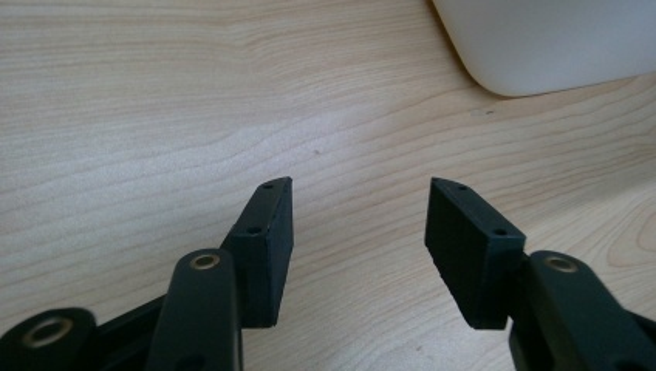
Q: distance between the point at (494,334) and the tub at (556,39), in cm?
15.4 cm
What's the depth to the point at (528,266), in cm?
6.8 cm
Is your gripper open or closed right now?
It is open.
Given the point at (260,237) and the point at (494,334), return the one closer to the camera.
the point at (260,237)
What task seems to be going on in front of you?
No clear task is under way, as nothing is being held or handled.
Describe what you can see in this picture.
Two black gripper fingers are held apart over a light wood-grain surface, with the rounded corner of a whitish object at the top right.
